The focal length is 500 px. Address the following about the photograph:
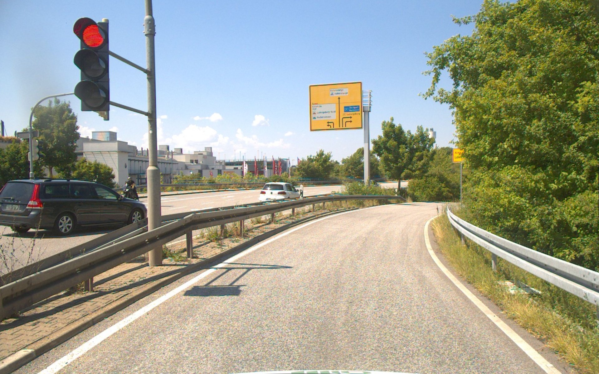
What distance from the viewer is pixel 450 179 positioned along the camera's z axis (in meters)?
61.1

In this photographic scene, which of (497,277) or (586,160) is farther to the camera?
(586,160)

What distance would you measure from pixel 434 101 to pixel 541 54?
516 cm

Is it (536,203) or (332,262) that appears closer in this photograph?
(536,203)

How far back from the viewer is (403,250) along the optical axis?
12.3 meters

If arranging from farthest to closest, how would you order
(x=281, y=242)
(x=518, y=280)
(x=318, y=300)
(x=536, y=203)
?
(x=281, y=242), (x=536, y=203), (x=518, y=280), (x=318, y=300)

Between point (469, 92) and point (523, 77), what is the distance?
54.4 inches

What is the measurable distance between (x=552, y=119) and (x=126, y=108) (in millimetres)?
7227

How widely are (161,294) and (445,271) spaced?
5.25 m

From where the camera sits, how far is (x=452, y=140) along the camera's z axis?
1549 centimetres

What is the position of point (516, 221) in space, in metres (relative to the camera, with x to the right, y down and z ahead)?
(4.44, 0.74, 10.57)

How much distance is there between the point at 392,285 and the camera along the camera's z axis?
795 centimetres

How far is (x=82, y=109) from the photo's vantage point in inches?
260

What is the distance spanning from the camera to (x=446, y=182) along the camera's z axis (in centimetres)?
5974

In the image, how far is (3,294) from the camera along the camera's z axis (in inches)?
192

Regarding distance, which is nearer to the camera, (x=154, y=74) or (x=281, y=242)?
(x=154, y=74)

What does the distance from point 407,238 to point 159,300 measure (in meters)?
9.94

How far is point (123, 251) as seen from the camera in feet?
22.7

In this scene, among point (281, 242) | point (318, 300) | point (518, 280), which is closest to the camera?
point (318, 300)

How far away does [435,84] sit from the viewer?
13531mm

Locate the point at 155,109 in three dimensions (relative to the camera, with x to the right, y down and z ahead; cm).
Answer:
(-252, -120, 853)

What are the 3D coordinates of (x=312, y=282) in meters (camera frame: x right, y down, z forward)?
(0.12, 1.50, 8.00)

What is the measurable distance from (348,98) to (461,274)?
103 ft
